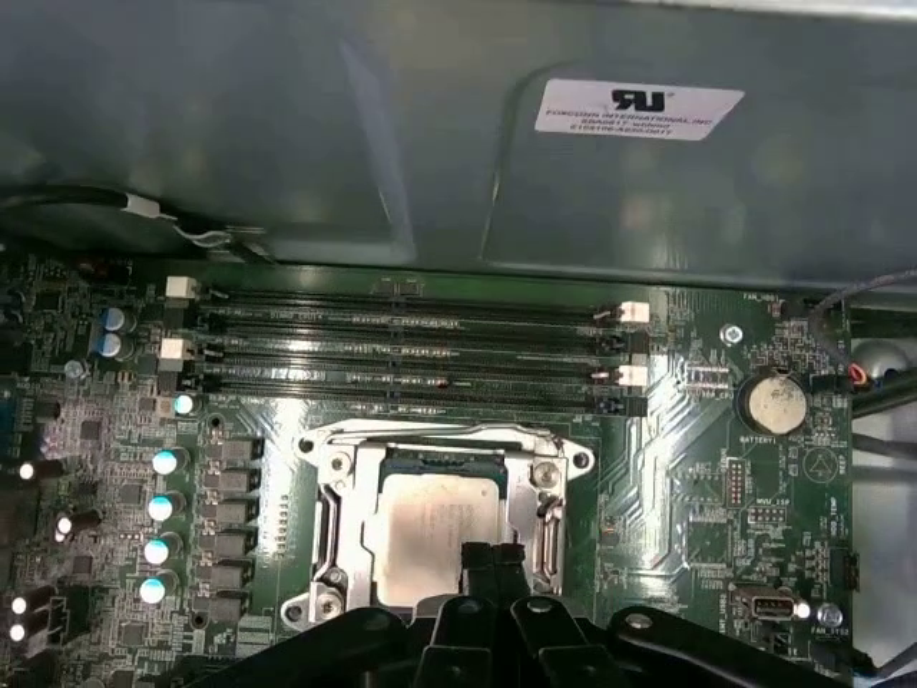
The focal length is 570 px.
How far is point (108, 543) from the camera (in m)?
0.191
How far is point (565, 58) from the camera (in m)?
0.079
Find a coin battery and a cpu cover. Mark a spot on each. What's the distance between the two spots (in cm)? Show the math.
Coin battery: at (774, 403), depth ~ 19.3 cm
Cpu cover: at (340, 505), depth ~ 18.8 cm
Gap across the image ~ 15.1 cm
Depth gap = 19.3 - 18.8 = 0.5 cm
Total distance = sqrt(gap across the image**2 + depth gap**2) = sqrt(15.1**2 + 0.5**2) = 15.1 cm
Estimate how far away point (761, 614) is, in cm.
18.0
